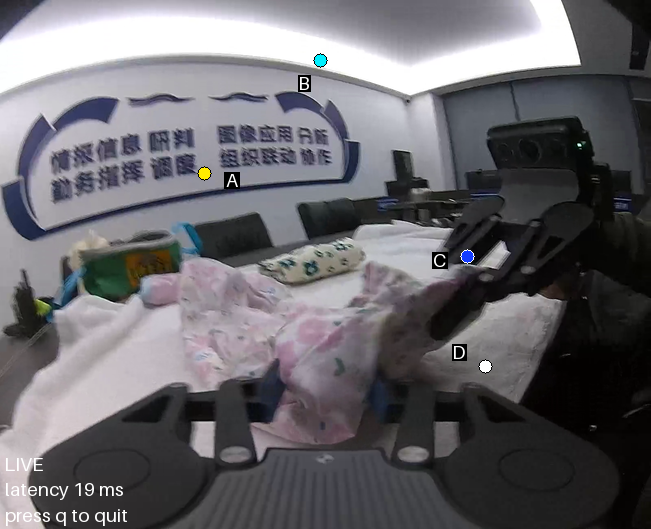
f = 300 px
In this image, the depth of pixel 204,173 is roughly 8 ft.
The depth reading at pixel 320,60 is 9 ft.
